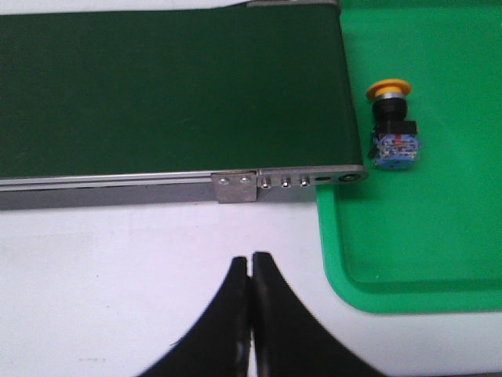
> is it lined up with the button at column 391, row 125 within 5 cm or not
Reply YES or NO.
NO
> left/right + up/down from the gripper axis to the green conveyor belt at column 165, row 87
left: 6.7 cm, up: 3.3 cm
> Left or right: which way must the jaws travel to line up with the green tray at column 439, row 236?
right
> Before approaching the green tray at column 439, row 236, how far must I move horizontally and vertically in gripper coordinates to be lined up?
right: 15.4 cm, down: 8.7 cm
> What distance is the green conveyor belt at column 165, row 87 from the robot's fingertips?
21.5 cm
